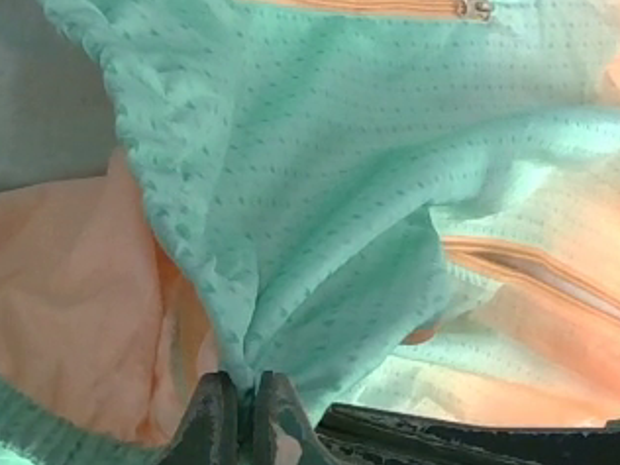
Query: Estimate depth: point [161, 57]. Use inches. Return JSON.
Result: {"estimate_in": 10.6}
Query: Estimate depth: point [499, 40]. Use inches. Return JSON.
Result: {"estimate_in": 15.6}
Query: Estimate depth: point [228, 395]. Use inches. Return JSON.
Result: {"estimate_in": 5.2}
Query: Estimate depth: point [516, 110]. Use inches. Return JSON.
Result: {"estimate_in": 16.0}
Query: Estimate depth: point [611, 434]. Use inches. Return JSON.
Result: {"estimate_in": 7.0}
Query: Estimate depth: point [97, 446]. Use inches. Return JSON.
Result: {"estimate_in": 8.9}
